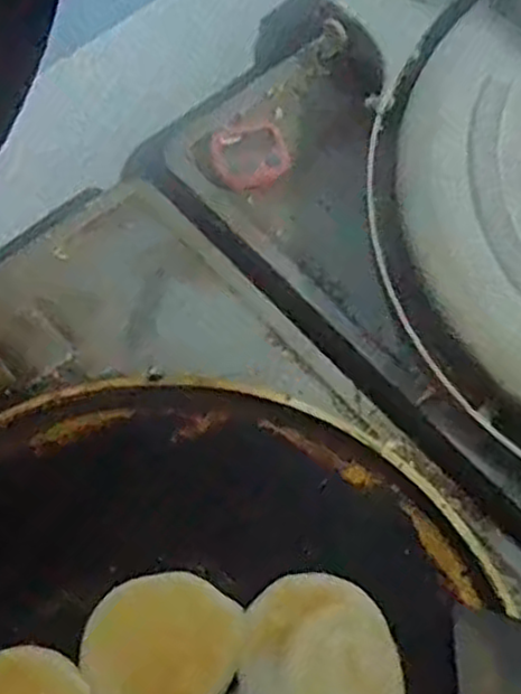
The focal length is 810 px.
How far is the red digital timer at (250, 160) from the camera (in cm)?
78.5
